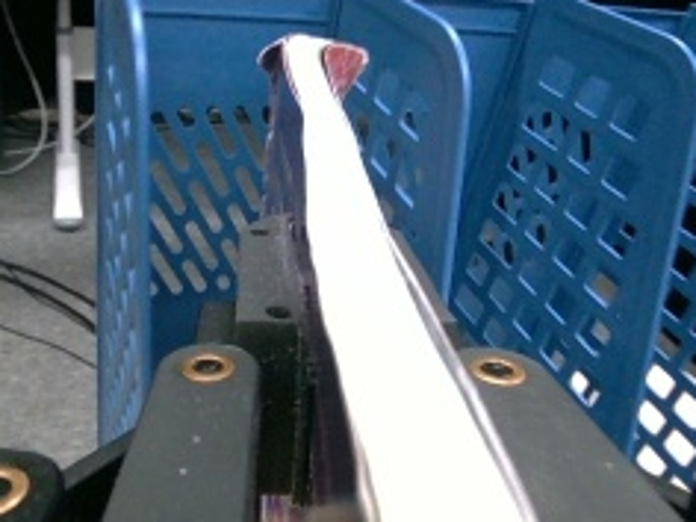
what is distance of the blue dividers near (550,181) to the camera about 26.6 cm
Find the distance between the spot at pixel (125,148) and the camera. about 16.0 cm
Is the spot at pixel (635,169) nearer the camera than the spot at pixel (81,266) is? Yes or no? yes
